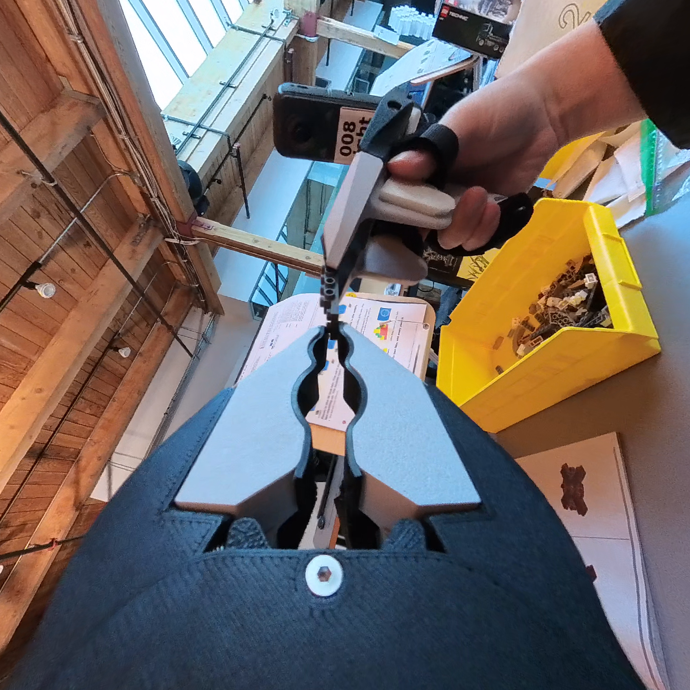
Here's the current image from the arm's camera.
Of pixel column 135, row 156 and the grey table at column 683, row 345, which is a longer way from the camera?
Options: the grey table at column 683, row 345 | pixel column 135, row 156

pixel column 135, row 156

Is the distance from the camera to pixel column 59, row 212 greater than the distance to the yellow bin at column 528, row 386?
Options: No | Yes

Yes

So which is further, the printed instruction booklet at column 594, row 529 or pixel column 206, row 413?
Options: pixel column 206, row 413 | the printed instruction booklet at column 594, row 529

the printed instruction booklet at column 594, row 529

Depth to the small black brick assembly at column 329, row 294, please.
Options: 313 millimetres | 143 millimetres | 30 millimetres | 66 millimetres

143 millimetres

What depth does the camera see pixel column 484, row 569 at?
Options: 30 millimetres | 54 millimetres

54 millimetres

